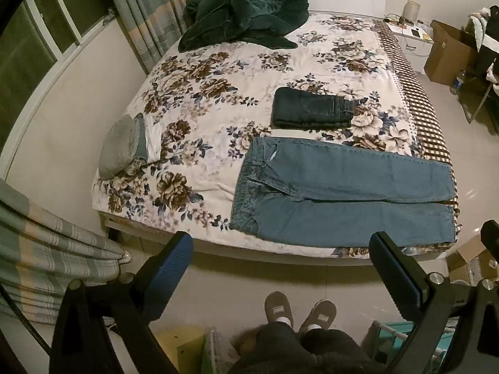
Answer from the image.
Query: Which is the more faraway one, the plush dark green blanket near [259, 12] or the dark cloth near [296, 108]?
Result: The plush dark green blanket
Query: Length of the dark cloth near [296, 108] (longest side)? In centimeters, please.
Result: ~36.4 centimeters
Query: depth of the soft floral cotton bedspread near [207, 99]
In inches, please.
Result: ~41.1 inches
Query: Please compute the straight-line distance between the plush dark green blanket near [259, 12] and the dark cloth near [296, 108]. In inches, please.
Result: ~36.2 inches
